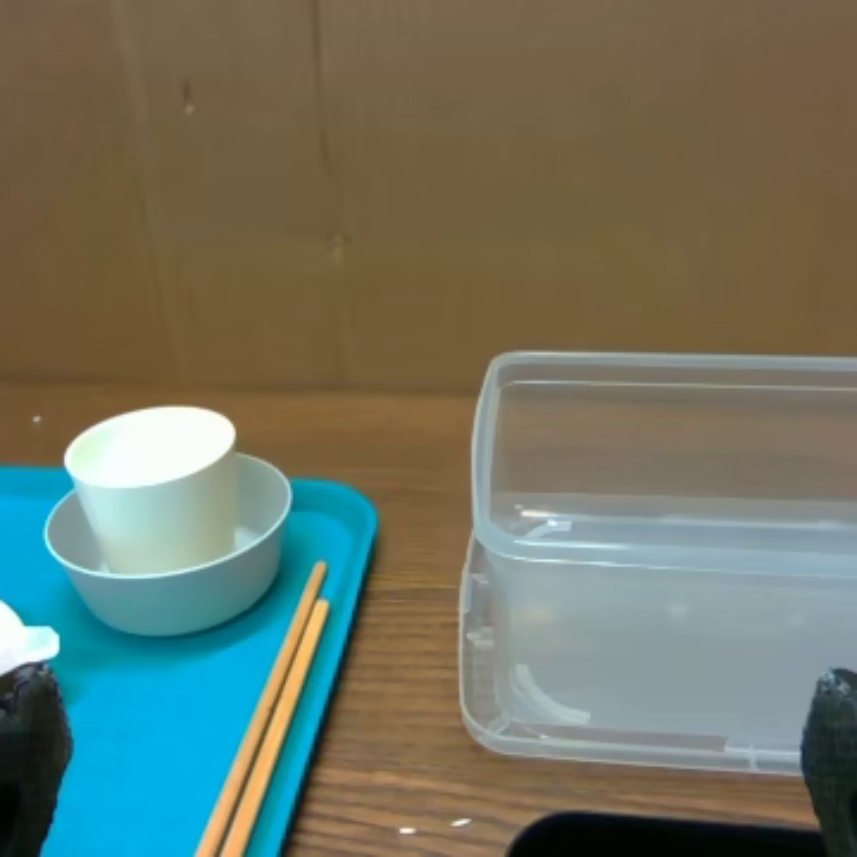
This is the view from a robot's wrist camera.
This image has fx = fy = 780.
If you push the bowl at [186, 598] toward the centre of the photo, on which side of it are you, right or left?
Left.
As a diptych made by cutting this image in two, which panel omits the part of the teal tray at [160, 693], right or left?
Right.
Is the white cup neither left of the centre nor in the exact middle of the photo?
No.
